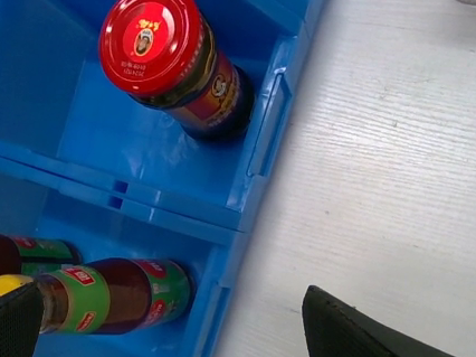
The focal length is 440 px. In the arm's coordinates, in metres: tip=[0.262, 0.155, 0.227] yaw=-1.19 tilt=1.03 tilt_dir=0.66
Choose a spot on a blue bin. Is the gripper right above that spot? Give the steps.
Blue bin: at (41, 107)
Spot straight below the gripper: (296, 285)
Offset right in the image ≈ -0.224 m
Offset up in the image ≈ 0.164 m
Image right, in the arm's axes = (cos(yaw), sin(yaw)) = (cos(-1.19), sin(-1.19)) = (0.372, -0.928)
Image up, in the arm's axes = (-sin(yaw), cos(yaw)) = (0.928, 0.372)
Move = offset right × image right + offset up × image up = -0.224 × (0.372, -0.928) + 0.164 × (0.928, 0.372) = (0.069, 0.269) m
Goal = tip + move = (0.262, 0.155) + (0.069, 0.269) = (0.331, 0.424) m
Length of the move = √(0.069² + 0.269²) = 0.278 m
Lined up (within 0.02 m)? 0.278 ≥ 0.02, so no
